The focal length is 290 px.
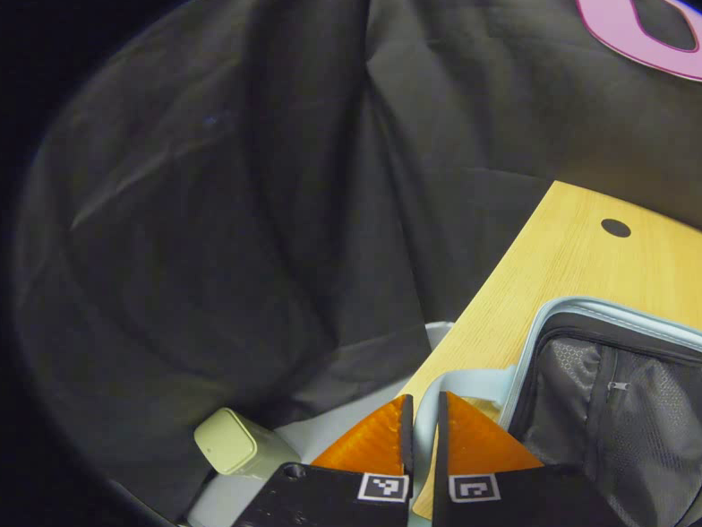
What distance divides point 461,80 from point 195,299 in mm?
694

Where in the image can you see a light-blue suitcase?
(646, 328)

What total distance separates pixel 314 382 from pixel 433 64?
0.99m

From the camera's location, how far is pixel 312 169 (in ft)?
1.75

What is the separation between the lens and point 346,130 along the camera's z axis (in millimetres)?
528

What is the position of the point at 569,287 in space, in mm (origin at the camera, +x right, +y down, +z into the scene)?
(249, 29, 258)

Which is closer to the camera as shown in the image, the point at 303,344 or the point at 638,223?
the point at 638,223

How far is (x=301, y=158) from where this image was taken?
0.51 metres

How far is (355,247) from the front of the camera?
68.2 cm

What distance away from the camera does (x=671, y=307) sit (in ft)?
0.56

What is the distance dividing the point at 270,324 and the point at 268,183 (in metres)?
0.35

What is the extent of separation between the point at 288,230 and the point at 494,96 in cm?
49.6

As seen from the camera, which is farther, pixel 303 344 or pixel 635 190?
pixel 303 344

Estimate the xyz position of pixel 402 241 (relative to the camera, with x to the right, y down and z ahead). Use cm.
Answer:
(12.8, -6.3, 70.9)

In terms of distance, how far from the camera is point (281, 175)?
500mm

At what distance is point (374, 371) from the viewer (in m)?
0.90

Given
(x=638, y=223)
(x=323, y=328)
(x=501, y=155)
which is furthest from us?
(x=323, y=328)

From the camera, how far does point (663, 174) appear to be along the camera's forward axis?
0.24m
